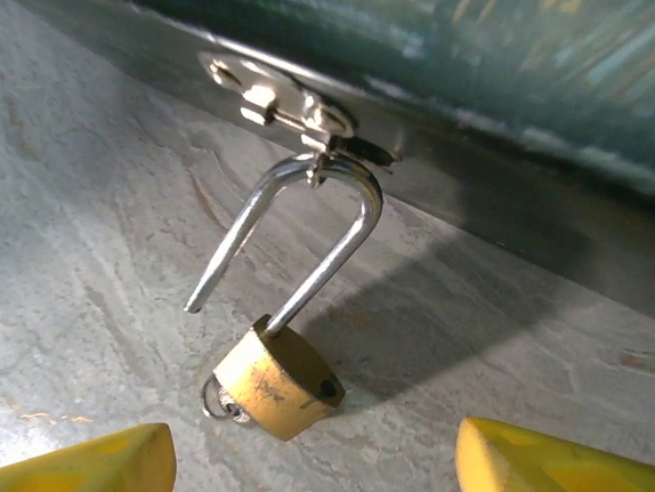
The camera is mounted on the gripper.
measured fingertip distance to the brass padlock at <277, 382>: 1 inch
